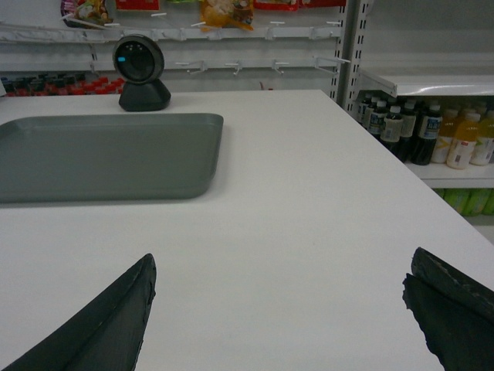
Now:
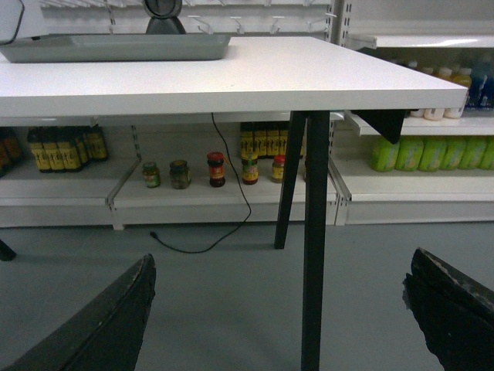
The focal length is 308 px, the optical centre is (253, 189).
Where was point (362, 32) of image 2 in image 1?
[375, 68]
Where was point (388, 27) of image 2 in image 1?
[405, 60]
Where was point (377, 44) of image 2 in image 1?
[397, 92]
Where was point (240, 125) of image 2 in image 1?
hidden
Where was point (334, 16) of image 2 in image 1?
[344, 48]
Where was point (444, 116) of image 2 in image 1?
[469, 163]
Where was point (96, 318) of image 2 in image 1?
on the gripper
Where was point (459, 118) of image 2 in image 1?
[486, 165]
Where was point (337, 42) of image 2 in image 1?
[347, 76]
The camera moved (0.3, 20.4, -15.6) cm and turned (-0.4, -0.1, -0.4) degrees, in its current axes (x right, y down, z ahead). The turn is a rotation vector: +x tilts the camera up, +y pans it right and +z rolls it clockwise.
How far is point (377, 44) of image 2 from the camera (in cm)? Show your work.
Match in image 1: (397, 92)
Lens distortion: small
With the camera's turn undone = (397, 92) rotated by (0.4, 0.1, 0.4) degrees = (399, 91)
Shift in y = 91 - 44 = 47 px
Pixels from centre = 91 - 189 = -98 px
Depth = (focal length × move down - pixels from centre × move ahead) / shift = (308 × 20.4 - (-98) × (-15.6)) / 47 = (6283.2 - 1528.8) / 47 = 4754.4 / 47 = 101.2 cm
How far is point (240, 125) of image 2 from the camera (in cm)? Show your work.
Match in image 1: hidden, so can't triangulate
Depth ≈ 147.4 cm
